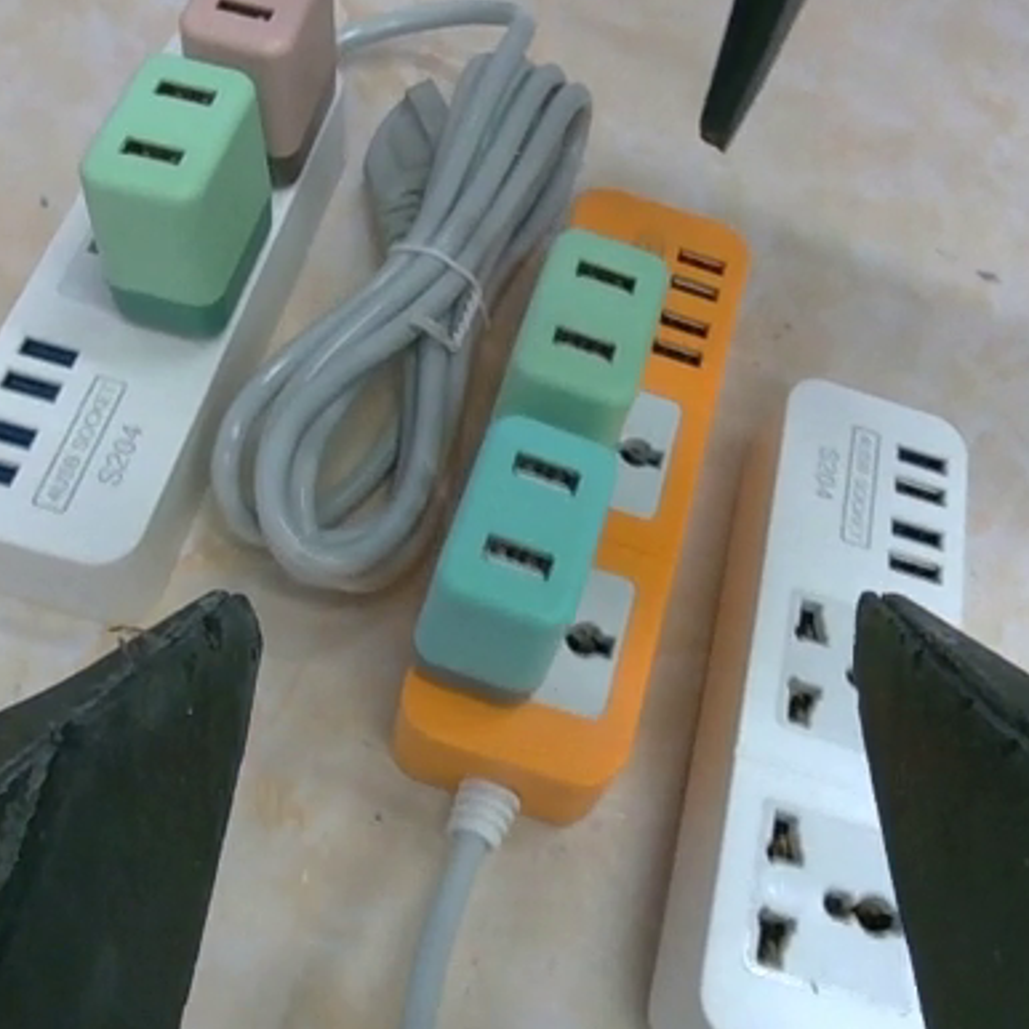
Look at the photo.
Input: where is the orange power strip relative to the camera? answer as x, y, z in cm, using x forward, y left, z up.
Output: (23.2, 0.3, -5.5)
